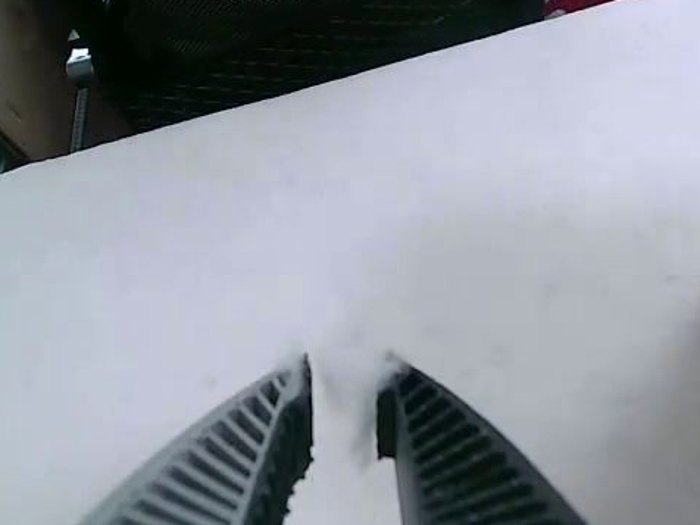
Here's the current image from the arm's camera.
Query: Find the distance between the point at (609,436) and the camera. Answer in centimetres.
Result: about 23.3 centimetres
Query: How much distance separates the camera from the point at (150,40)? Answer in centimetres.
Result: about 61.5 centimetres
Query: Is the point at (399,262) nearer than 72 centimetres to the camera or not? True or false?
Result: true
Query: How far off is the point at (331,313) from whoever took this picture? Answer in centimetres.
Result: about 29.0 centimetres
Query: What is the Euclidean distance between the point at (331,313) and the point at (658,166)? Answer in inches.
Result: about 6.5 inches
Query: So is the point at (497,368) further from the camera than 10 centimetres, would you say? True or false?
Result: true
